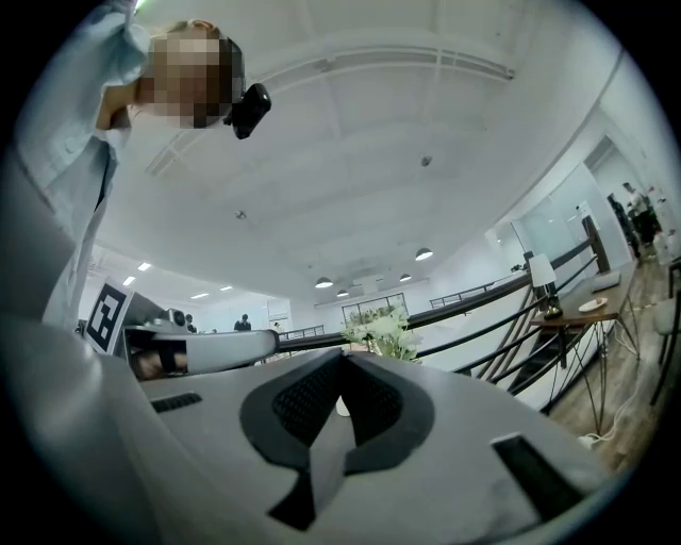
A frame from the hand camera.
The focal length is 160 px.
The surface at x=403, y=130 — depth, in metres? 2.119
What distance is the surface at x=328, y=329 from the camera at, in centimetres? 764.0
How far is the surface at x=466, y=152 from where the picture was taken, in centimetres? 250.7
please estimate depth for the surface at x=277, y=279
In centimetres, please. 514.3
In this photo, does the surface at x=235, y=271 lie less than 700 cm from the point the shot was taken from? yes
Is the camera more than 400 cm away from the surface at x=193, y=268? no
